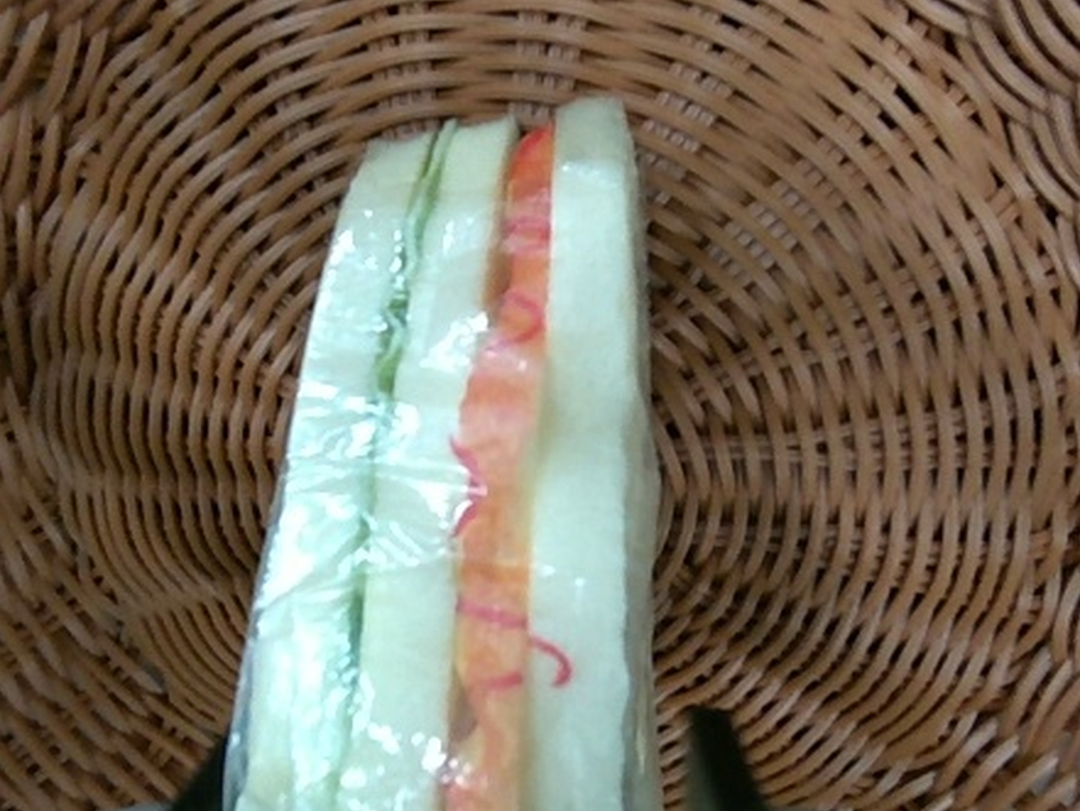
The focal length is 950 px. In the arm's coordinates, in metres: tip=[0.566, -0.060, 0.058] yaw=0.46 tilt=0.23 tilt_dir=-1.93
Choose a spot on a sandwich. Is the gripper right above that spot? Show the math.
Sandwich: pixel (471, 574)
Spot straight below the gripper: (543, 610)
Gap right in the image ≈ 0.007 m (measured in the arm's xy plane; from this camera angle, the point appears left of the landing spot)
Gap up in the image ≈ 0.047 m
Image right, in the arm's axes = (cos(yaw), sin(yaw)) = (cos(0.46), sin(0.46)) = (0.896, 0.444)
Image up, in the arm's axes = (-sin(yaw), cos(yaw)) = (-0.444, 0.896)
Move = gap right × image right + gap up × image up = 0.007 × (0.896, 0.444) + 0.047 × (-0.444, 0.896) = (-0.015, 0.045) m
Goal = tip + move = (0.566, -0.060) + (-0.015, 0.045) = (0.551, -0.015) m
Distance to move = √((-0.015)² + 0.045²) = 0.047 m
Lined up (within 0.02 m)? 0.047 ≥ 0.02, so no
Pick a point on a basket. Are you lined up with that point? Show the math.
Basket: pixel (948, 378)
Spot straight below the gripper: (543, 610)
Gap right in the image ≈ 0.077 m
Gap up in the image ≈ 0.057 m
Image right, in the arm's axes = (cos(yaw), sin(yaw)) = (cos(0.46), sin(0.46)) = (0.896, 0.444)
Image up, in the arm's axes = (-sin(yaw), cos(yaw)) = (-0.444, 0.896)
Move = gap right × image right + gap up × image up = 0.077 × (0.896, 0.444) + 0.057 × (-0.444, 0.896) = (0.044, 0.085) m
Goal = tip + move = (0.566, -0.060) + (0.044, 0.085) = (0.610, 0.025) m
Distance to move = √(0.044² + 0.085²) = 0.096 m
Lined up (within 0.02 m)? 0.096 ≥ 0.02, so no
